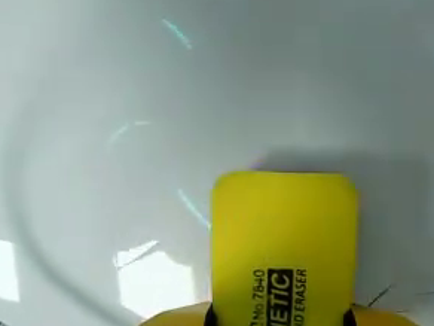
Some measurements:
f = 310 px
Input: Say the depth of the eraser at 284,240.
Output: 9.0 cm
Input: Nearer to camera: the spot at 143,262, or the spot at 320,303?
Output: The spot at 320,303
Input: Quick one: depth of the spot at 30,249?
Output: 15.2 cm
